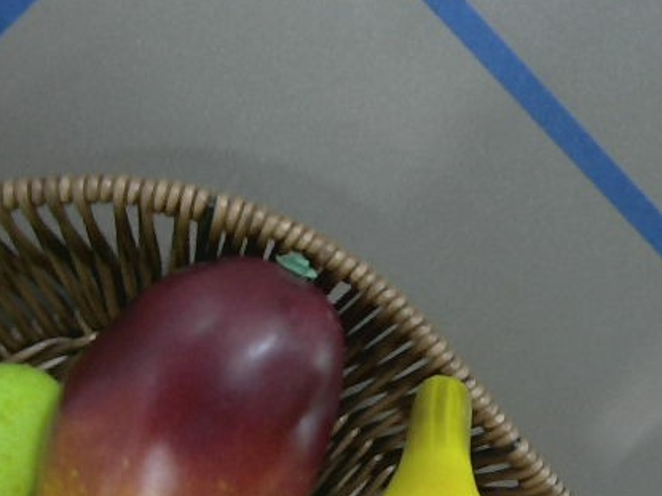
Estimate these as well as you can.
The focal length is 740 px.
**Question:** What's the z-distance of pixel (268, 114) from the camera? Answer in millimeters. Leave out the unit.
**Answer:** 227

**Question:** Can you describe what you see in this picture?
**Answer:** A wicker basket holding a dark red mango-like fruit, a yellow banana and part of a bright green item sits on a grey surface marked with blue strips.

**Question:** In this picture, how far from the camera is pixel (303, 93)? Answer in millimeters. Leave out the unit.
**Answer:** 228

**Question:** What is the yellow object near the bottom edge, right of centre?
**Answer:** It looks like a banana, with only its top end in view.

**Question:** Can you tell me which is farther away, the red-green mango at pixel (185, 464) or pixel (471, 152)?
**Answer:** pixel (471, 152)

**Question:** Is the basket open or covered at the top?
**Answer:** Open at the top.

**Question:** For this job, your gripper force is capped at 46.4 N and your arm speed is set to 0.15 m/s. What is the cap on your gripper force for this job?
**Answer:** 46.4 N

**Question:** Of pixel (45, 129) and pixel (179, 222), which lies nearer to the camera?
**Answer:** pixel (179, 222)

